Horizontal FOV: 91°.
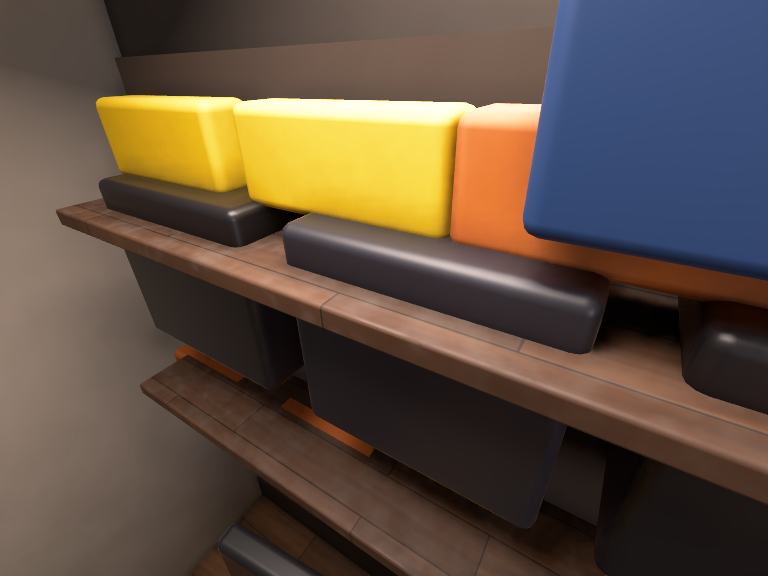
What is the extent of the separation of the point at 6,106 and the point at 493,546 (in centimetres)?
117.9

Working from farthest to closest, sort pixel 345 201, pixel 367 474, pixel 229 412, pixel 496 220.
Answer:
pixel 229 412 > pixel 367 474 > pixel 345 201 > pixel 496 220

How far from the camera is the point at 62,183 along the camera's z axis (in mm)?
838

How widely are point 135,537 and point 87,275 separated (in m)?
0.903

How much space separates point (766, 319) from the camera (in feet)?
0.828

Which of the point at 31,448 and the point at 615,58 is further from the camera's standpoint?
the point at 31,448

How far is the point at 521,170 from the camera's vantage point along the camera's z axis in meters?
0.309

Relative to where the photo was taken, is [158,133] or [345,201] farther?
[158,133]

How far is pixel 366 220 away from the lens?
16.57 inches

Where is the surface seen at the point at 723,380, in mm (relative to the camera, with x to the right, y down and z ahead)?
(227, 62, 251)

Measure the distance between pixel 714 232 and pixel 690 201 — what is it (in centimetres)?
2.2

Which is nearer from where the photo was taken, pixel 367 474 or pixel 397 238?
pixel 397 238

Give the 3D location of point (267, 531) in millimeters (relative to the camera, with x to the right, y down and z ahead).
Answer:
(-496, 1036, 1602)

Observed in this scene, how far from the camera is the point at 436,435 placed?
442 millimetres

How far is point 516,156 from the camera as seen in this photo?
1.006ft

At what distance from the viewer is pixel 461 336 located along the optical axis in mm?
325

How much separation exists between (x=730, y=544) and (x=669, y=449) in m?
0.152

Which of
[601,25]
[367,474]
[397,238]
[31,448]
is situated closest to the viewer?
[601,25]

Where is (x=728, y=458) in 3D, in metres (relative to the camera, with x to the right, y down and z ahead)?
(0.204, 0.101, 0.223)

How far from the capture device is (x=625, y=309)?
1.162 feet

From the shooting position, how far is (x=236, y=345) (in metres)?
0.622

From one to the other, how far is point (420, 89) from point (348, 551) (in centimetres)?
164.3
